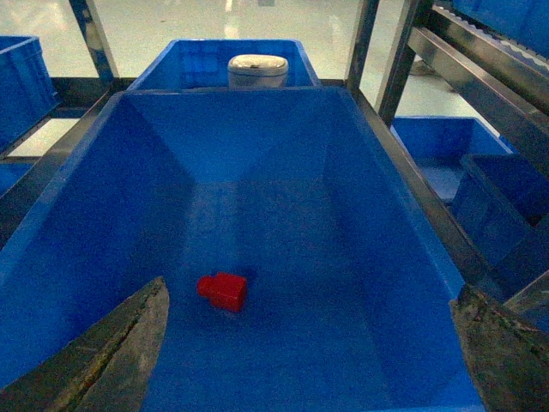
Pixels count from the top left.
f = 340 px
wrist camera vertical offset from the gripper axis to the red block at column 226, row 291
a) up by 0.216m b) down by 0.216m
b) down by 0.216m

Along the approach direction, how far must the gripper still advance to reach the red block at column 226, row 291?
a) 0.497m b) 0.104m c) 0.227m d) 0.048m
c) 0.227m

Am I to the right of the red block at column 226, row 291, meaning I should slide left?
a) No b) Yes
b) Yes

